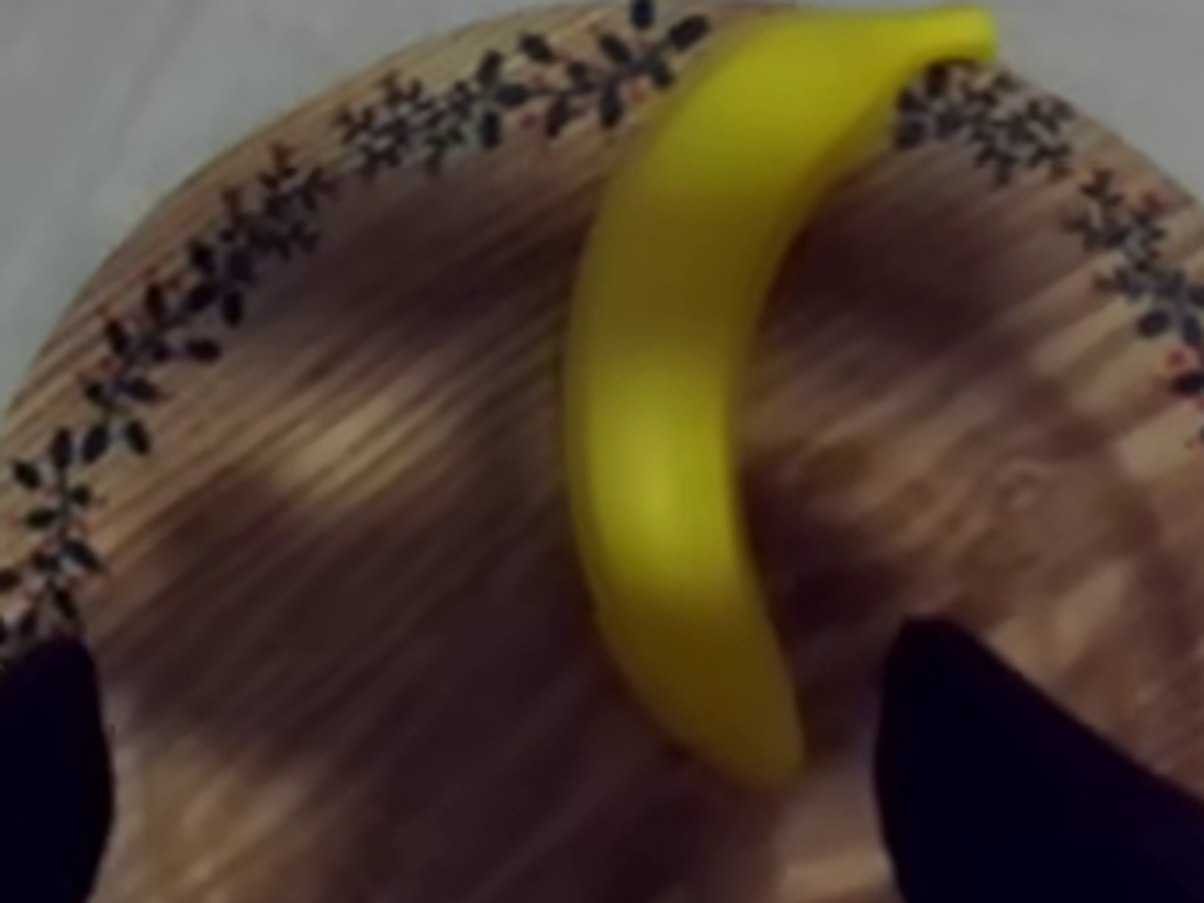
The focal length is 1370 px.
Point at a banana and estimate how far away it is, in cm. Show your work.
Location: (666, 379)
Endpoints: (642, 698), (825, 11)
Apparent size = sqrt((825 - 642)**2 + (698 - 11)**2) = 711 px
Physical size ~ 12.8 cm
Distance = focal length * physical size / apparent size = 1370 * 12.8 / 711 = 24.7 cm
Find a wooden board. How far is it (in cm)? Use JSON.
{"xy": [348, 523], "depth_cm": 26.5}
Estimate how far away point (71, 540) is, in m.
0.265
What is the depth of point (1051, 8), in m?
0.269
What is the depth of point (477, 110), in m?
0.266
